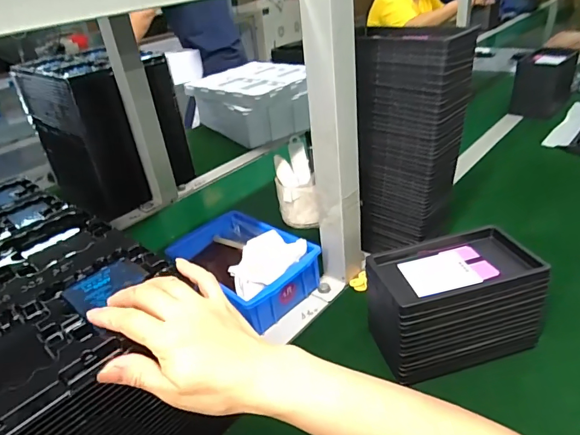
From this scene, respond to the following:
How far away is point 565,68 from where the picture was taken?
1060mm

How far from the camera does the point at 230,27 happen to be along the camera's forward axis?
177.2cm

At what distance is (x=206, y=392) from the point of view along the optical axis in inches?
11.72

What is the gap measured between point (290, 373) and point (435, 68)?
36.5 centimetres

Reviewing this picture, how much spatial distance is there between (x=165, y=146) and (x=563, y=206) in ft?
2.390

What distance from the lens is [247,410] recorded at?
11.85 inches

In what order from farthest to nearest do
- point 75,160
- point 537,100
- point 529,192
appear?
point 537,100
point 75,160
point 529,192

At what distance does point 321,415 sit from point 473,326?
21.3 cm

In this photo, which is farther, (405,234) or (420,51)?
(405,234)

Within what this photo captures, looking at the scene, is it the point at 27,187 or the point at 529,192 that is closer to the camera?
the point at 529,192

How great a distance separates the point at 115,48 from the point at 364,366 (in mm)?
653

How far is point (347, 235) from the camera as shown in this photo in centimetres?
58.4

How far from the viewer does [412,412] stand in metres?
0.304

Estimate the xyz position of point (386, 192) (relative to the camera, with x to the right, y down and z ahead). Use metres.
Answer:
(0.132, -0.034, 0.584)

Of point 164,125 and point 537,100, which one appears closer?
point 164,125

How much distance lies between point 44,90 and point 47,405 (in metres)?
0.696

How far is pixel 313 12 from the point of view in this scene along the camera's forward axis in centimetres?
43.3

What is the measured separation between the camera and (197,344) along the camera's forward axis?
0.305 meters

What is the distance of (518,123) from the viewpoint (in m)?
1.095

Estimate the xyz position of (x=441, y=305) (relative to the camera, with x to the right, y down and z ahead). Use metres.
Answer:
(0.149, 0.086, 0.416)

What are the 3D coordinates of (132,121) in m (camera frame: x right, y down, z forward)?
(-0.302, -0.185, 0.811)

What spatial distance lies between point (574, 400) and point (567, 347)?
78 millimetres

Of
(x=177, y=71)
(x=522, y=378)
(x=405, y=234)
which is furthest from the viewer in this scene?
(x=177, y=71)
